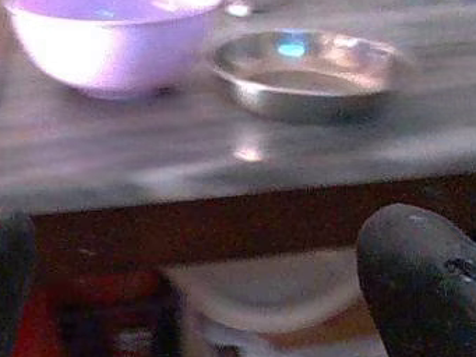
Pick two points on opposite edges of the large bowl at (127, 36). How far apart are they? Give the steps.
Actual span: about 12.0 cm
Endpoints: (19, 42), (211, 32)
Span in the image = sqrt((211 - 19)^2 + (42 - 32)^2) = 192 px
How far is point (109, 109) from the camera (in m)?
0.369
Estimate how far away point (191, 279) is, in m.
0.856
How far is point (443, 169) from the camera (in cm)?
31.5
